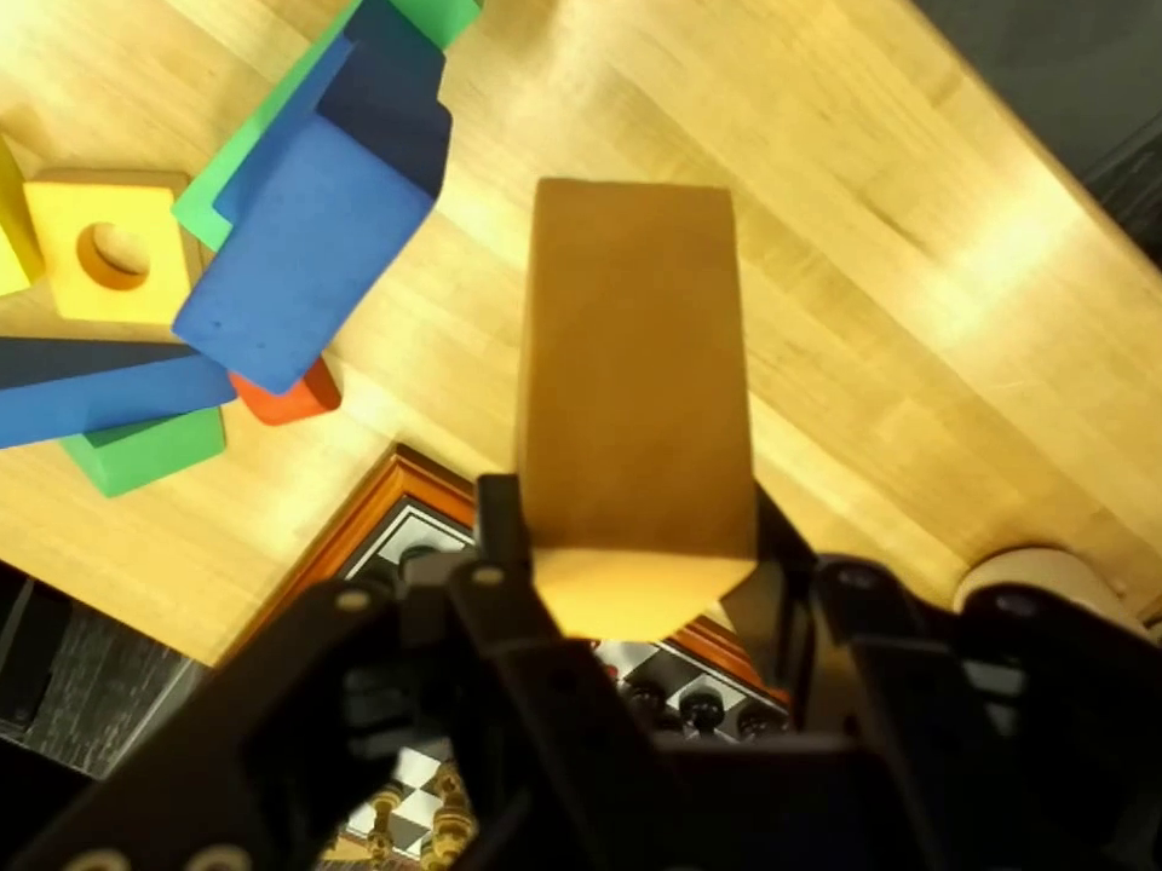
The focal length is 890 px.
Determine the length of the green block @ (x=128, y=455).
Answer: It's about 3.1 in long.
